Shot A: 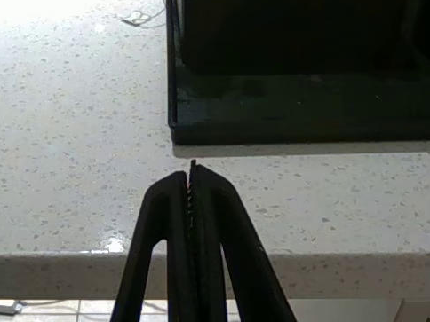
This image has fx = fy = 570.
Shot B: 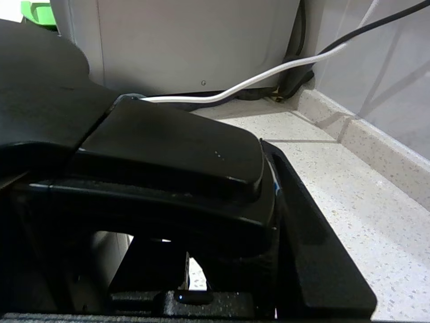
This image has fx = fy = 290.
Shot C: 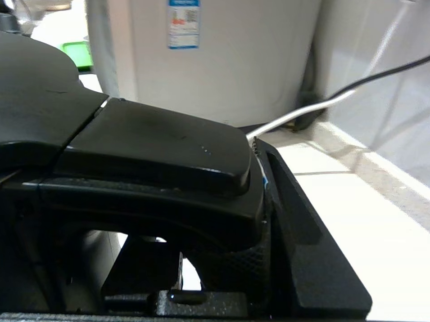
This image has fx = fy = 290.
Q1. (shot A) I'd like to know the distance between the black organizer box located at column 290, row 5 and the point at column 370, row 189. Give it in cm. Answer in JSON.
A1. {"value_cm": 15.0}

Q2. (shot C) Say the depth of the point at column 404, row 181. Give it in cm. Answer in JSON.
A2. {"value_cm": 44.4}

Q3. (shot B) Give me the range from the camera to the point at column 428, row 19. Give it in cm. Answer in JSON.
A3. {"value_cm": 34.6}

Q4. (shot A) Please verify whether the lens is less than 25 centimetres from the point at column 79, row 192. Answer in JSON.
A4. {"value": false}

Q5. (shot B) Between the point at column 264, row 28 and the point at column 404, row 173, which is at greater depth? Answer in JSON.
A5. {"value": "point at column 264, row 28"}

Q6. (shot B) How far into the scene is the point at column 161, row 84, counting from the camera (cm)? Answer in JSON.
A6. {"value_cm": 46.0}

